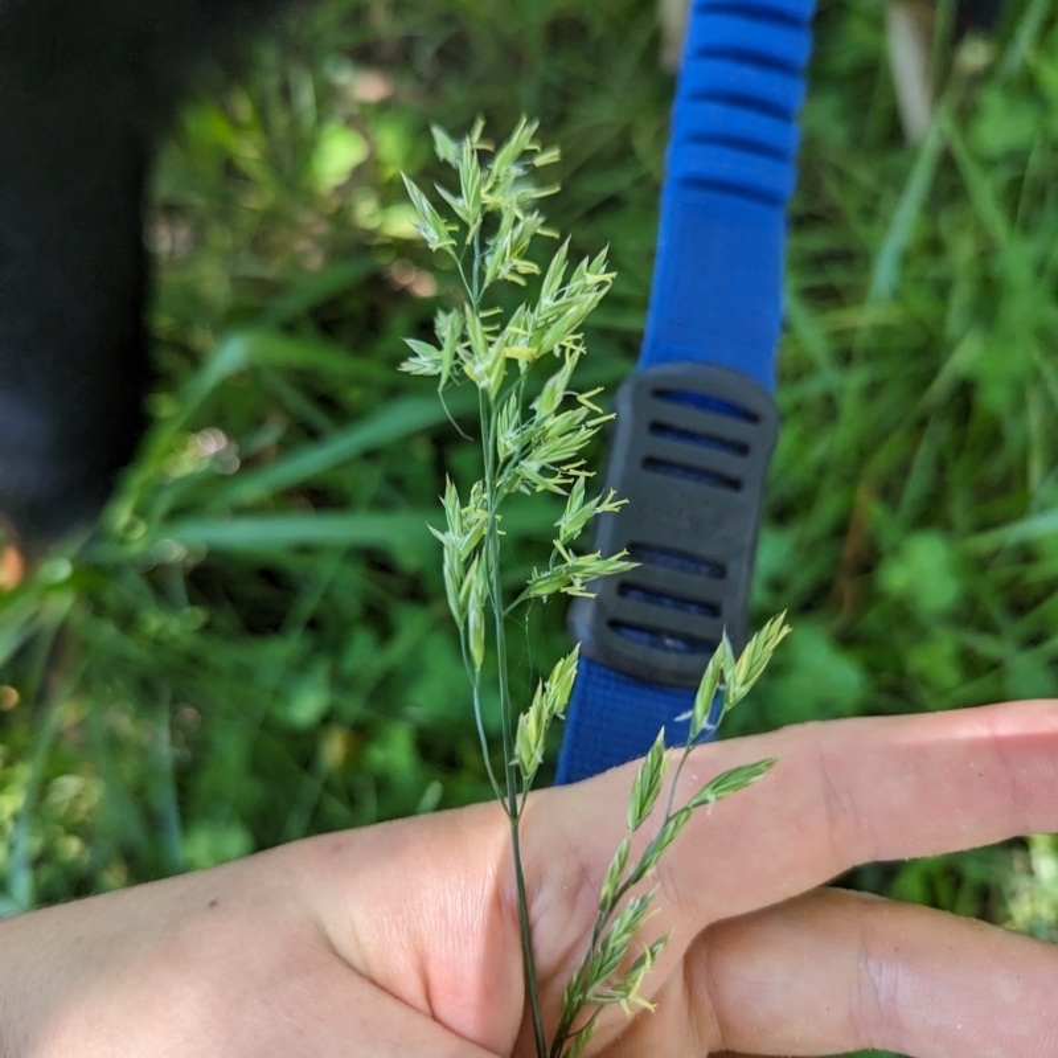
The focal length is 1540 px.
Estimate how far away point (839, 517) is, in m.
0.34
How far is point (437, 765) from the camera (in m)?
0.33
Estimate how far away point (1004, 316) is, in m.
0.33
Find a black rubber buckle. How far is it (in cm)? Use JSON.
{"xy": [679, 520], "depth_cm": 26.4}
